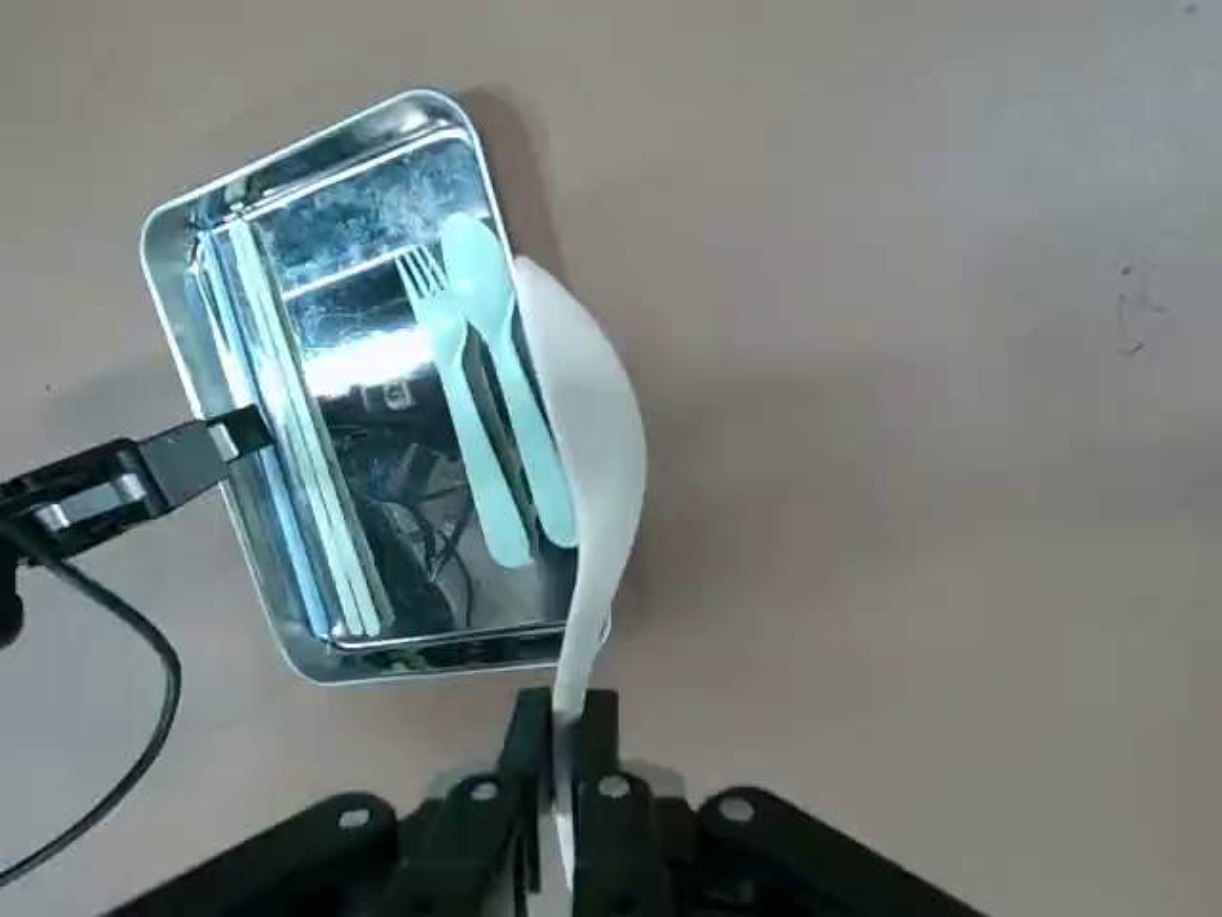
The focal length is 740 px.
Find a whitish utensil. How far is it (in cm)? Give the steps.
Pixel: (422, 276)
Opposite edges: (415, 246), (519, 566)
Size in the image = √((519 − 415)² + (566 − 246)²) = 336 px
True size ≈ 15.9 cm
Depth = focal length × true size / size in the image = 740 × 15.9 / 336 = 35.0 cm
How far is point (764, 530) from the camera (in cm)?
32.2
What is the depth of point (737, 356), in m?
0.31
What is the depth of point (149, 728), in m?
0.50
